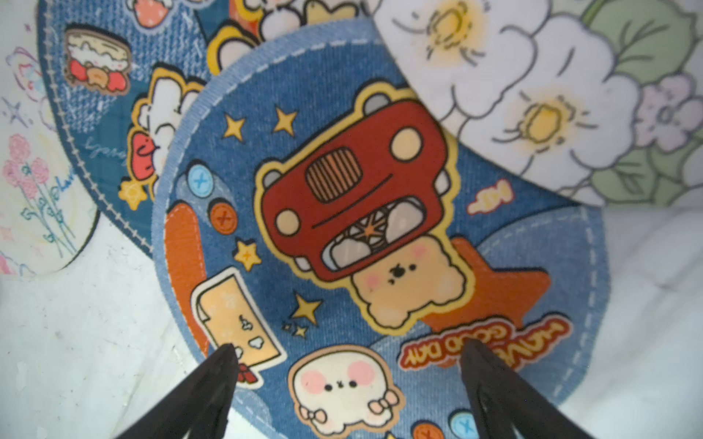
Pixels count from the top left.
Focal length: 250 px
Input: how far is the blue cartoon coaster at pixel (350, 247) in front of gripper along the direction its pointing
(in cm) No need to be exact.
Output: 2 centimetres.
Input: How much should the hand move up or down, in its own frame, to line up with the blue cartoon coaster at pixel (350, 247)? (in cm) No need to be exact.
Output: 3 centimetres up.
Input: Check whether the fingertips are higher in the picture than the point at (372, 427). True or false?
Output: True.
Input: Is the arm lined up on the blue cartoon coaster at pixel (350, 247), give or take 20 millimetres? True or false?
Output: False.
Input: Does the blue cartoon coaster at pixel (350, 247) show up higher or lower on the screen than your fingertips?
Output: Higher.
